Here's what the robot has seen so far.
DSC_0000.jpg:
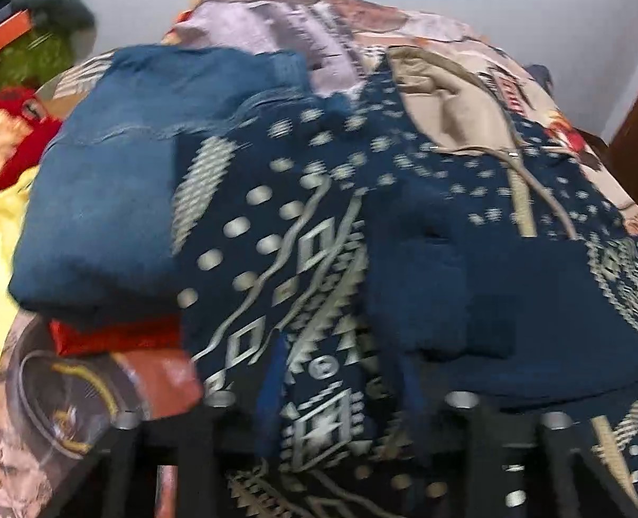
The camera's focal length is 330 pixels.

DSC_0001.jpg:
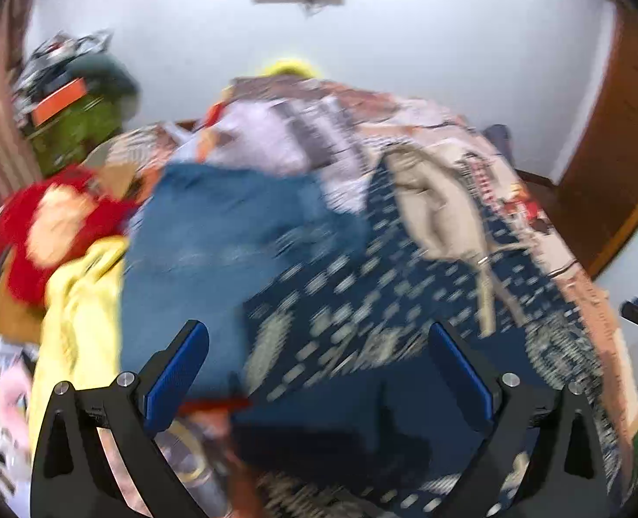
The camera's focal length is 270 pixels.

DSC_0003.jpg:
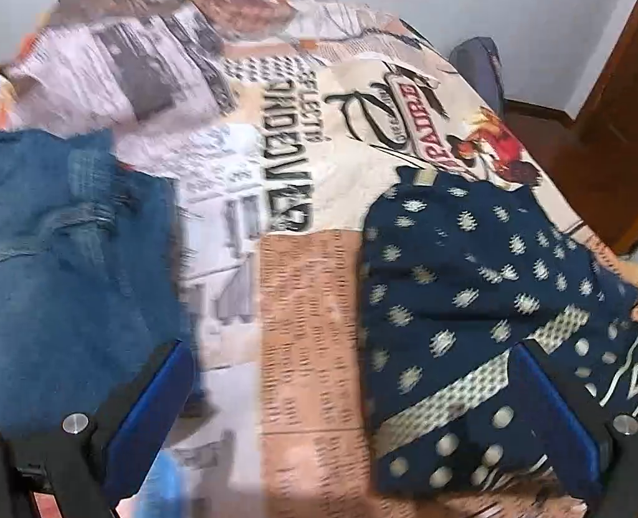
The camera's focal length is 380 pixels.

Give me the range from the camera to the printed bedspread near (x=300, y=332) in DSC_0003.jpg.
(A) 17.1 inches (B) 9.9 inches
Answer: (B) 9.9 inches
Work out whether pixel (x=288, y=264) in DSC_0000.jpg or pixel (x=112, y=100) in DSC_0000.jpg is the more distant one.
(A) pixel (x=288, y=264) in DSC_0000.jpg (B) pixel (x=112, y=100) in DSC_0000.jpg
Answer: (B) pixel (x=112, y=100) in DSC_0000.jpg
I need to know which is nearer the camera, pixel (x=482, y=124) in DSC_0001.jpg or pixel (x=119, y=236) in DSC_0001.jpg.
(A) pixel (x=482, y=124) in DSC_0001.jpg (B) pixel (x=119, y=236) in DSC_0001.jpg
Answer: (B) pixel (x=119, y=236) in DSC_0001.jpg
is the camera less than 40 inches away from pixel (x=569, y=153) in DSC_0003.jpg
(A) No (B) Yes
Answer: (A) No
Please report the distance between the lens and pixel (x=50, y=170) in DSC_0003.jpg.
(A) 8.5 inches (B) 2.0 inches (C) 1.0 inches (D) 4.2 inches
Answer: (A) 8.5 inches
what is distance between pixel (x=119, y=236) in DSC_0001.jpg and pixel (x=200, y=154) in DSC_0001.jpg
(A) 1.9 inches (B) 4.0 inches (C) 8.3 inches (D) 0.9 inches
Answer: (C) 8.3 inches
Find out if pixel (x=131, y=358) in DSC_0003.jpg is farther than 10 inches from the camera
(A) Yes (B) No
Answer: (B) No
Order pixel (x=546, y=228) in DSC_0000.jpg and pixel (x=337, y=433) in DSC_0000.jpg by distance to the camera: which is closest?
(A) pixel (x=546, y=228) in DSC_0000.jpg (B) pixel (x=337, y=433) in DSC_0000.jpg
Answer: (B) pixel (x=337, y=433) in DSC_0000.jpg
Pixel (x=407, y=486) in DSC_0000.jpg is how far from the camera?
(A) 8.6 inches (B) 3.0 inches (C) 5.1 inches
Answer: (C) 5.1 inches
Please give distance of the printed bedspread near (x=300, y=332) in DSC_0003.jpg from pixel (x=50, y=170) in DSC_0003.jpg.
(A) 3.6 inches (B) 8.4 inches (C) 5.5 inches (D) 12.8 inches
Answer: (B) 8.4 inches
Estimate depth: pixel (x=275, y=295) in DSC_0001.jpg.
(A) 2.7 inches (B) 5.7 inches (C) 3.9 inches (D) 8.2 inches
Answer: (D) 8.2 inches
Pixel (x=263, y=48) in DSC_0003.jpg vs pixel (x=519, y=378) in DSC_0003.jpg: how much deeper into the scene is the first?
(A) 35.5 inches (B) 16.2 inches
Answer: (B) 16.2 inches
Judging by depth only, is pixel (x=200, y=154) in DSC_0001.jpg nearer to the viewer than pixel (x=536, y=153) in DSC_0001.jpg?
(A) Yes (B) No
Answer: (A) Yes
